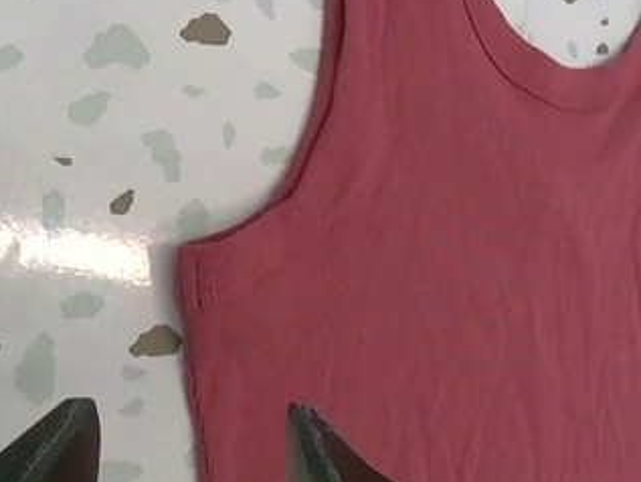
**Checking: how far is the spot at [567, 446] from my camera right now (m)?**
0.396 m

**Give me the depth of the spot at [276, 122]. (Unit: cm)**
28.9 cm

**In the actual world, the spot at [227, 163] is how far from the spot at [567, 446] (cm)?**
23.3 cm

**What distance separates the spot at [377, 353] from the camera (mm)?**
318 mm

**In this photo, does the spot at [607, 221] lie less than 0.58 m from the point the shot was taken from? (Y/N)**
Y

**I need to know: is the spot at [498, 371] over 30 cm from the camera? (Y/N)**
Y

